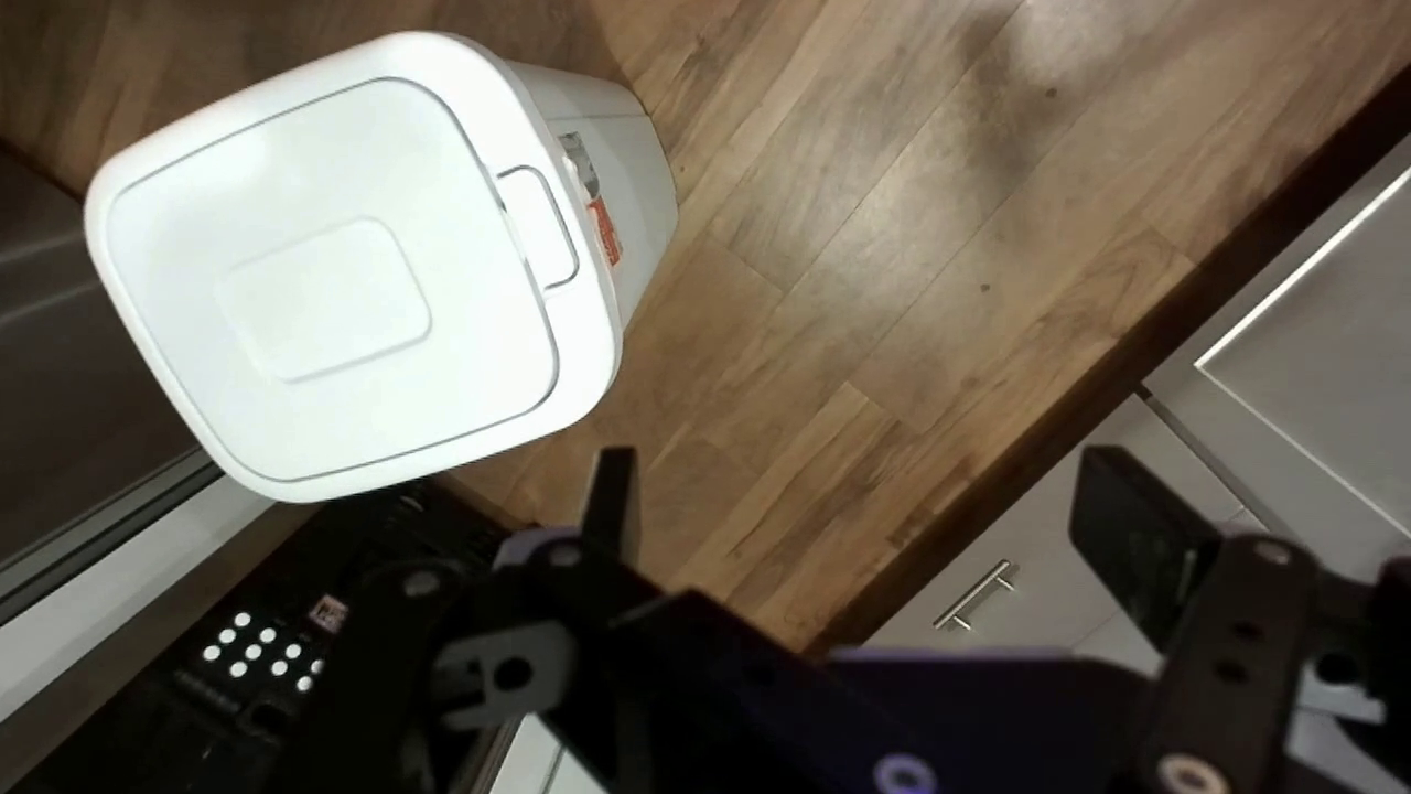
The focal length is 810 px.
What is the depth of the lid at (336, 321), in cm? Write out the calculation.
Real size ≈ 28.9 cm
Opposite edges: (241, 94), (393, 457)
Size in pixels = √((393 − 241)² + (457 − 94)²) = 394 px
Depth = focal length × real size ÷ size in pixels = 810 × 28.9 ÷ 394 = 59.4 cm
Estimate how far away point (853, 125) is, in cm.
107.4
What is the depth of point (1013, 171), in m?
1.075
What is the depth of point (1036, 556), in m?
0.985
